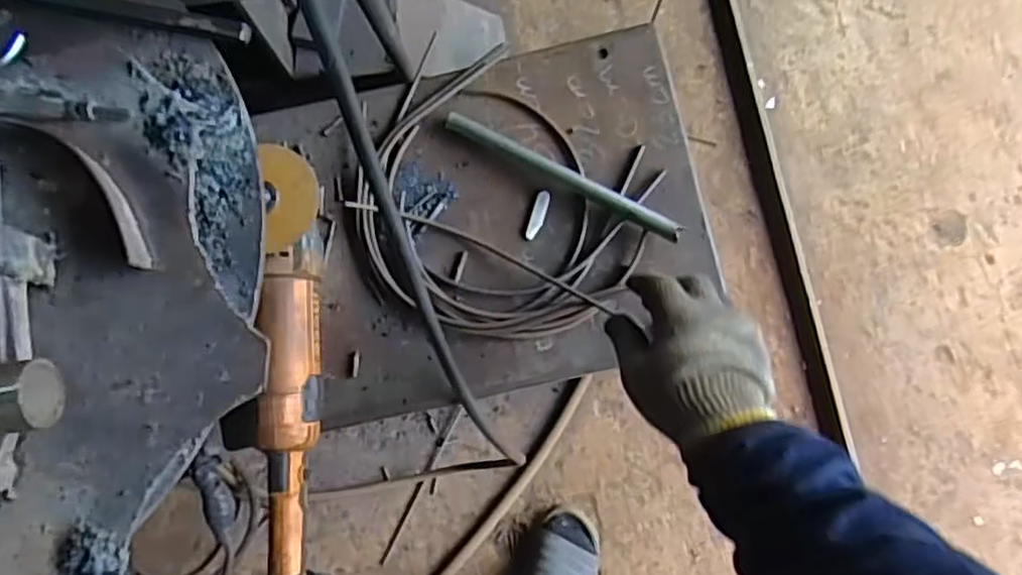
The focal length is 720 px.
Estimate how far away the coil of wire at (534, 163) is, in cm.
69.1
